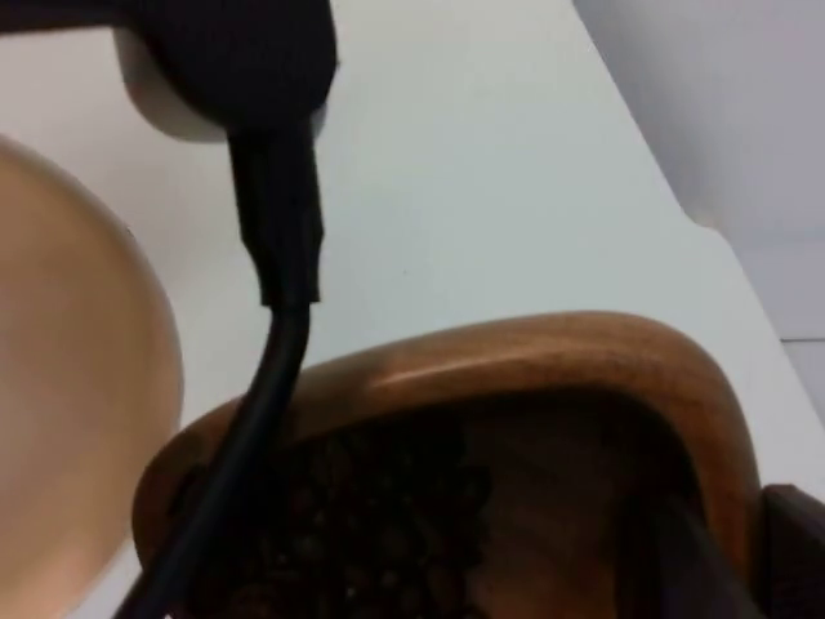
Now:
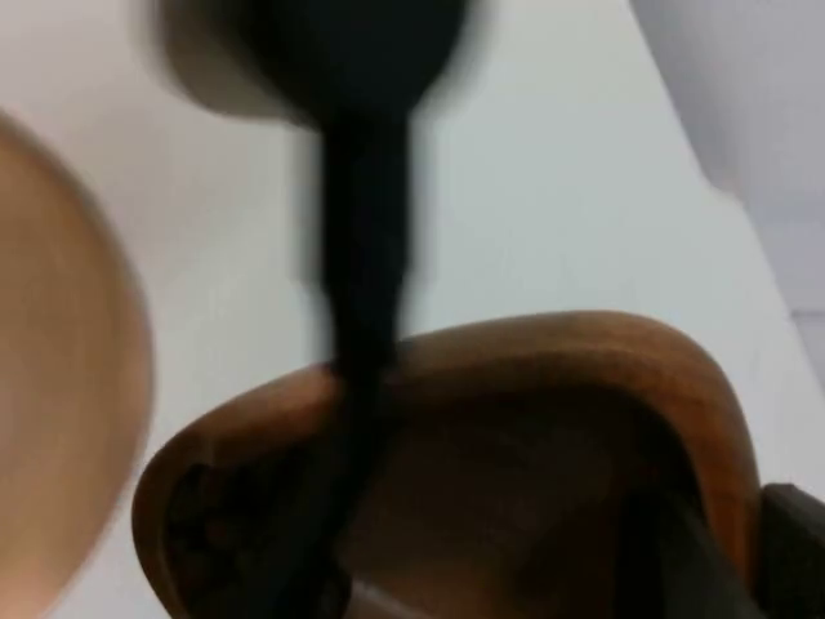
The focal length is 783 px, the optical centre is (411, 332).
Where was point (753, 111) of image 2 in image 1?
[725, 149]
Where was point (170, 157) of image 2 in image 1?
[176, 205]
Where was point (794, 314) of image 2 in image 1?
[783, 340]
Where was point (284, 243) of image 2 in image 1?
hidden
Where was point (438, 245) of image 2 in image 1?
[425, 279]
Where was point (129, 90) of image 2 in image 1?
[140, 148]
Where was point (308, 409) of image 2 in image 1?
moved
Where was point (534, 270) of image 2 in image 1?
[518, 301]
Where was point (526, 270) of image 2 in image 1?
[511, 301]
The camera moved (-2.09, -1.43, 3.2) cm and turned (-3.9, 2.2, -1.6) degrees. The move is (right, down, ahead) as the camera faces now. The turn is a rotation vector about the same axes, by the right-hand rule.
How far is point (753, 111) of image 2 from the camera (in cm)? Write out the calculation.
Match in image 1: (725, 149)
Lens distortion: small
Without the rotation = (725, 149) rotated by (3.9, -2.2, 1.6) degrees = (702, 103)
Disparity in x = 702 − 753 = -51 px
Pixels from centre = 702 − 411 = 291 px
Depth = (focal length × move right − pixels from centre × move ahead) ÷ disparity = (783 × (-2.09) − 291 × 3.2) ÷ (-51) = (-1636.47 − 931.2) ÷ (-51) = -2567.67 ÷ (-51) = 50.3 cm
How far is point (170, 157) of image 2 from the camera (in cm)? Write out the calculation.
Match in image 1: (176, 205)
Lens distortion: small
Without the rotation = (176, 205) rotated by (3.9, -2.2, 1.6) degrees = (144, 141)
Disparity in x = 144 − 170 = -26 px
Pixels from centre = 144 − 411 = -267 px
Depth = (focal length × move right − pixels from centre × move ahead) ÷ disparity = (783 × (-2.09) − (-267) × 3.2) ÷ (-26) = (-1636.47 − (-854.4)) ÷ (-26) = -782.07 ÷ (-26) = 30.1 cm
